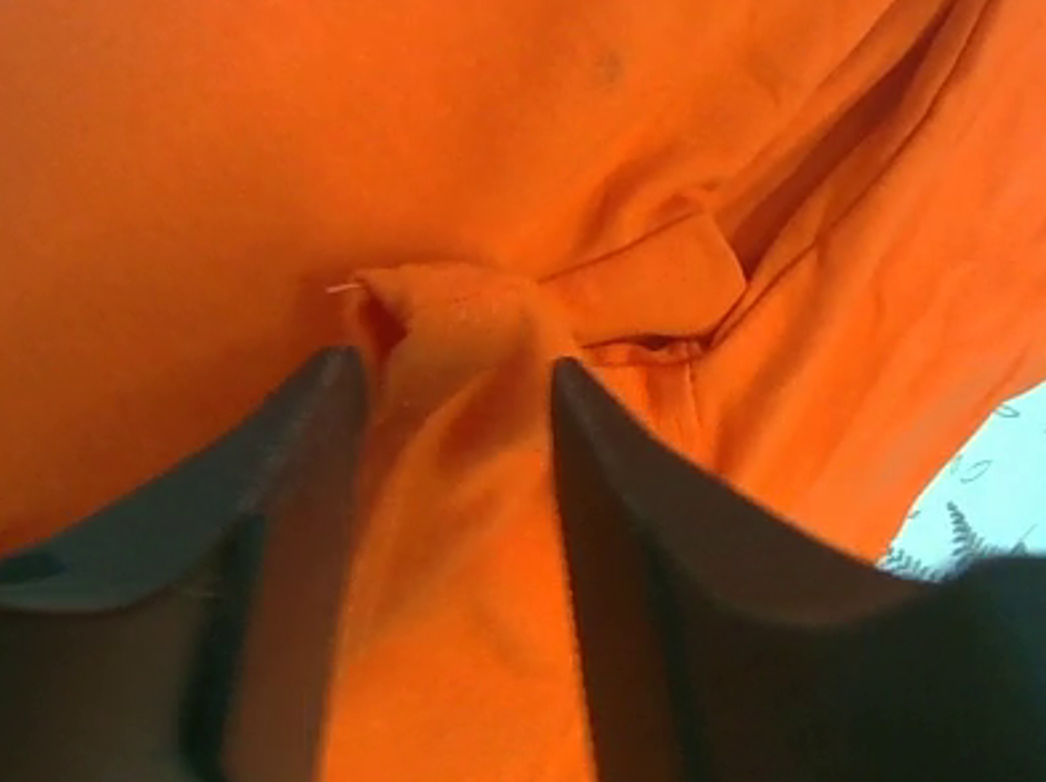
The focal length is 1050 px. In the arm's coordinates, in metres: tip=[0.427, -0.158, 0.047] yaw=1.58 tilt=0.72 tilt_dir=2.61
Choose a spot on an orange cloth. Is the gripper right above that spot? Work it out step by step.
Orange cloth: pixel (727, 1)
Where the gripper would land: (422, 353)
Gap right in the image ≈ 0.060 m
Gap up in the image ≈ 0.050 m
Image right, in the arm's axes = (cos(yaw), sin(yaw)) = (cos(1.58), sin(1.58)) = (-0.009, 1.000)
Image up, in the arm's axes = (-sin(yaw), cos(yaw)) = (-1.000, -0.009)
Move = gap right · image right + gap up · image up = 0.060 · (-0.009, 1.000) + 0.050 · (-1.000, -0.009) = (-0.051, 0.060) m
New position = tip + move = (0.427, -0.158) + (-0.051, 0.060) = (0.376, -0.098) m
Distance to move = √((-0.051)² + 0.060²) = 0.079 m
Lined up (within 0.02 m)? 0.079 ≥ 0.02, so no
